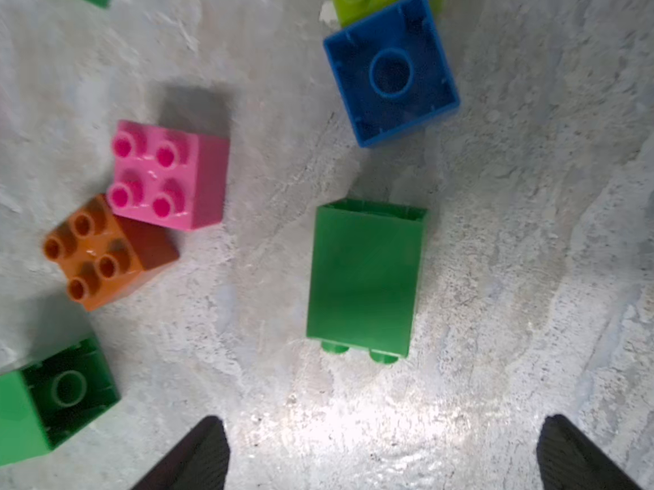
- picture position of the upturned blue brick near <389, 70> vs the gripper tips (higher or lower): higher
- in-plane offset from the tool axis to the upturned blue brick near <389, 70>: 0 cm to the right, then 7 cm up
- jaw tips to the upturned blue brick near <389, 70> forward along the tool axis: 6 cm
